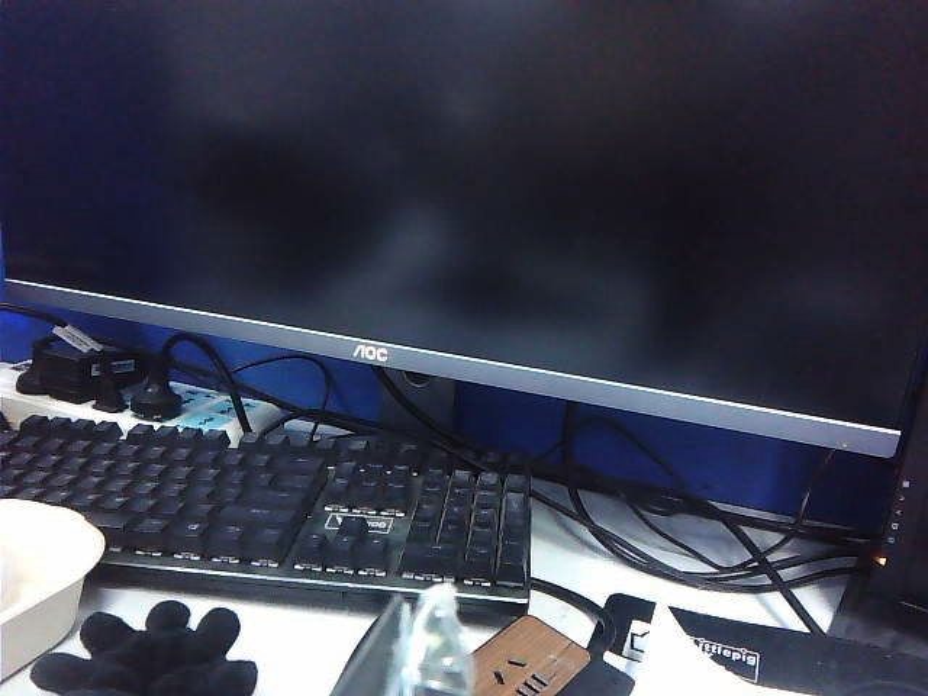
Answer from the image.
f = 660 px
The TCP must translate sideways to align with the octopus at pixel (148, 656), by 13.6 cm to the left.
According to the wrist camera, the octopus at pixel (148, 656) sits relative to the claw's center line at 18.7 cm down.
